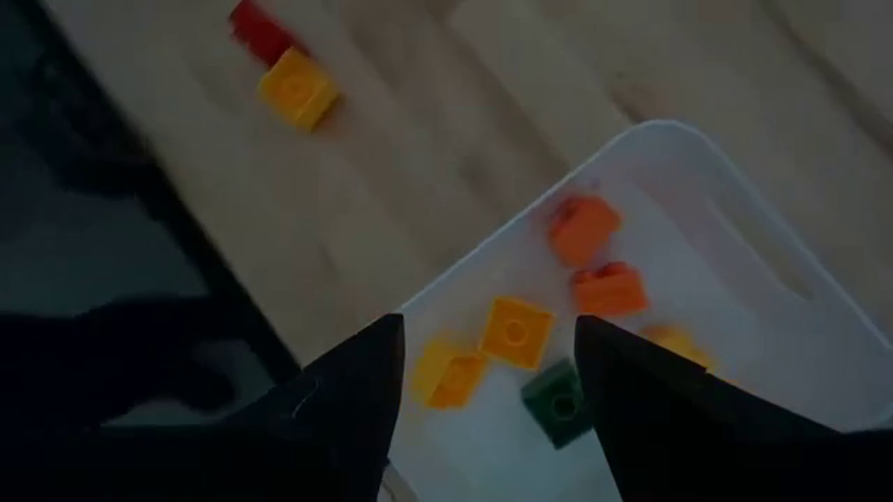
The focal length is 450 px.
Quick one: lateral offset from the jaws to the red block @ (268,41)?
1) left by 11.3 cm
2) right by 11.3 cm
Answer: 1) left by 11.3 cm
What is the projected distance from the fingertips to the orange block @ (588,221) along the approach direction?
1) 11.9 cm
2) 1.2 cm
3) 2.6 cm
4) 5.6 cm
Answer: 1) 11.9 cm
What is the white plastic bin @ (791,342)'s position relative to the fingertips, in the tool frame?
1) left by 16.7 cm, up by 7.0 cm, forward by 10.8 cm
2) right by 16.7 cm, down by 7.0 cm, forward by 10.8 cm
3) left by 16.7 cm, down by 7.0 cm, forward by 10.8 cm
4) right by 16.7 cm, up by 7.0 cm, forward by 10.8 cm
Answer: 2) right by 16.7 cm, down by 7.0 cm, forward by 10.8 cm
How far is the red block @ (268,41) from where the picture was taken?
1) 25.2 cm
2) 39.3 cm
3) 16.1 cm
4) 10.3 cm
Answer: 1) 25.2 cm
Gripper needs to go left or right to reach the orange block @ (588,221)?
1) right
2) left
Answer: 1) right
My hand camera: how far up or down to the red block @ (268,41) from my aim?
1) down by 7.9 cm
2) up by 7.9 cm
Answer: 2) up by 7.9 cm
